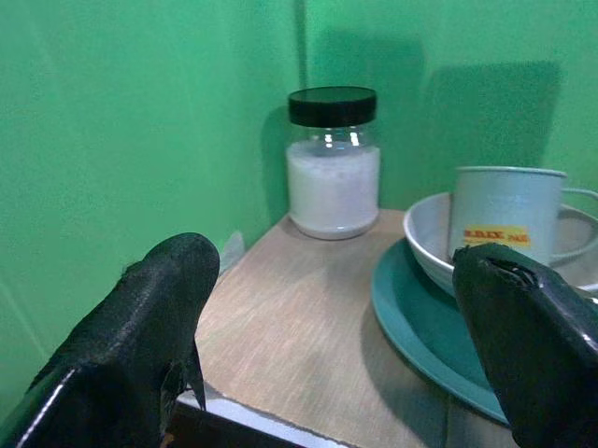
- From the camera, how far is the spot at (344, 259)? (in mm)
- Depth: 402 mm.
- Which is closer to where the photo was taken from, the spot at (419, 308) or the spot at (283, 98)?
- The spot at (419, 308) is nearer the lens.
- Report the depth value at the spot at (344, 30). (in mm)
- About 436 mm from the camera.
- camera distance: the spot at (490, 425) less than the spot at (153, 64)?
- yes
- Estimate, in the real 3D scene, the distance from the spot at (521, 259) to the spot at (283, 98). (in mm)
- Close to 404 mm.
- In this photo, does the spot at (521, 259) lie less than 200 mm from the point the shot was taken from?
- yes
